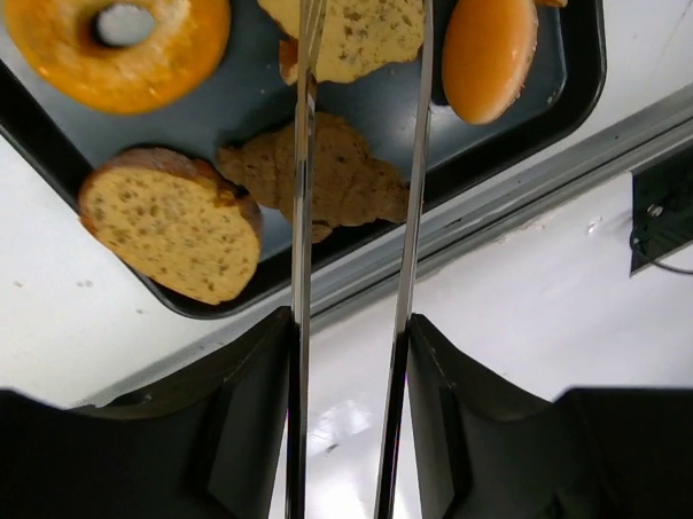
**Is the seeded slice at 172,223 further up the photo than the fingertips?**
yes

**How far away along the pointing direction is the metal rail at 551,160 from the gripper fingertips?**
21.5 centimeters

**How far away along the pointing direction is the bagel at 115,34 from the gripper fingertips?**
15.8 centimeters

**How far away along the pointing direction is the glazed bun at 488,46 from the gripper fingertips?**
17.9 centimeters

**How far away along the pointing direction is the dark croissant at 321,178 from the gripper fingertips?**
11.9 centimeters

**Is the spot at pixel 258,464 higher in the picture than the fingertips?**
no

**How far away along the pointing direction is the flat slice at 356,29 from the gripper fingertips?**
17.6 centimeters

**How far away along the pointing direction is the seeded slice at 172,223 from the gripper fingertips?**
10.3 centimeters

